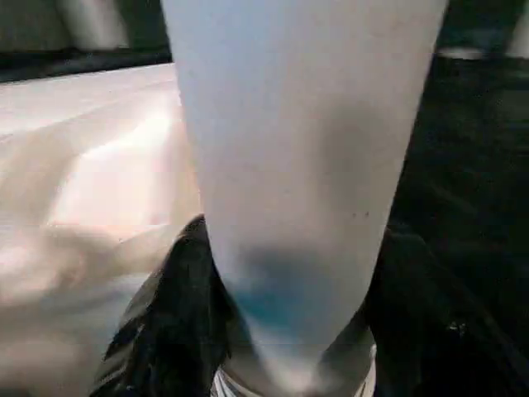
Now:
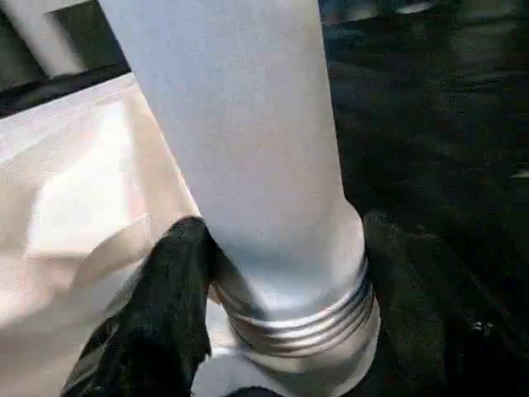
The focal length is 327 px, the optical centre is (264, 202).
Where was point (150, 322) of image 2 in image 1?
on the gripper
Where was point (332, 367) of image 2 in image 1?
out of view
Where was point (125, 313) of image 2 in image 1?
on the gripper
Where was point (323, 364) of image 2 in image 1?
out of view
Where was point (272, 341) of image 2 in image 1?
out of view
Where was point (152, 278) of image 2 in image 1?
on the gripper
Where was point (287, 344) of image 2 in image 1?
out of view
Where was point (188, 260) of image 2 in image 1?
on the gripper
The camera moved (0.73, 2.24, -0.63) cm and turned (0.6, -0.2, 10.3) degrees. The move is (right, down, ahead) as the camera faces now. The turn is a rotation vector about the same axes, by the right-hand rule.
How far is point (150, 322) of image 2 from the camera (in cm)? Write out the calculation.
Match in image 1: it moves with the camera, so can't triangulate
Depth by eye ≈ 6.4 cm
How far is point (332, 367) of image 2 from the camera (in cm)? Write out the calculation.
Match in image 1: out of view, so can't triangulate
Depth by eye ≈ 10.2 cm
